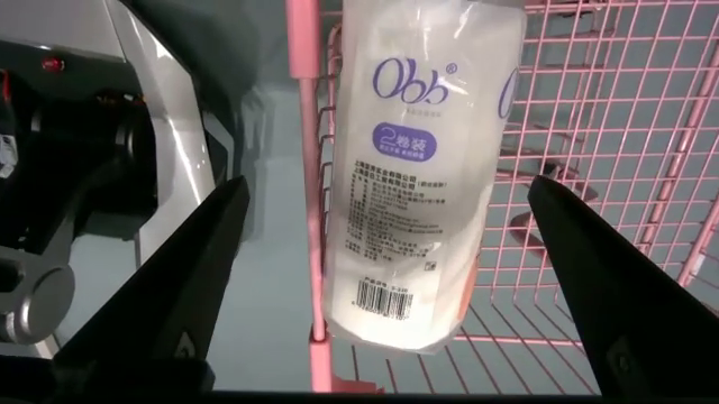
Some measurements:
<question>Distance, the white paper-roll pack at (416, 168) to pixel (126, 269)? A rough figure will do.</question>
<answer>110 cm</answer>
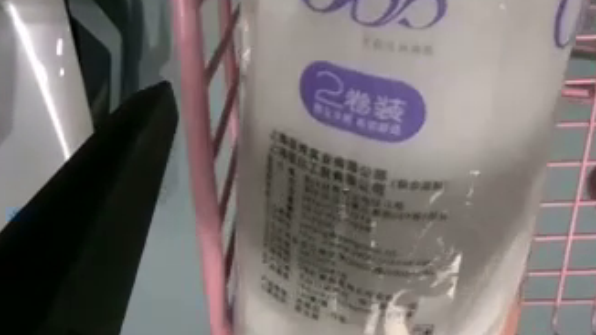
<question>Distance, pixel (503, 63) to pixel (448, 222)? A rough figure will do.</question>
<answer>3 cm</answer>
